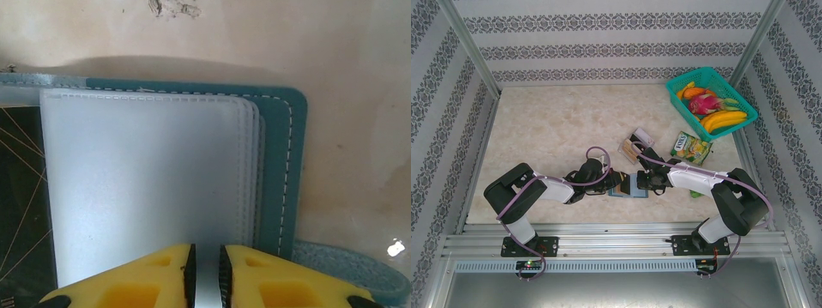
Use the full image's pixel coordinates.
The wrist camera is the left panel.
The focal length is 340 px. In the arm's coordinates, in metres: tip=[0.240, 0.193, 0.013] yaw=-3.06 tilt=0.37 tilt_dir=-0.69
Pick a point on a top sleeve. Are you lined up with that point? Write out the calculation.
Top sleeve: pixel (147, 181)
Where the gripper would land: (210, 258)
Error right in the image ≈ -0.017 m
Error up in the image ≈ 0.021 m
Image right, in the arm's axes = (cos(yaw), sin(yaw)) = (cos(-3.06), sin(-3.06)) = (-0.997, -0.082)
Image up, in the arm's axes = (-sin(yaw), cos(yaw)) = (0.082, -0.997)
Move = error right × image right + error up × image up = -0.017 × (-0.997, -0.082) + 0.021 × (0.082, -0.997) = (0.019, -0.020) m
New position = tip + move = (0.240, 0.193) + (0.019, -0.020) = (0.259, 0.173) m
Distance to move = √(0.019² + (-0.020)²) = 0.028 m
Lined up (within 0.02 m)? 0.028 ≥ 0.02, so no
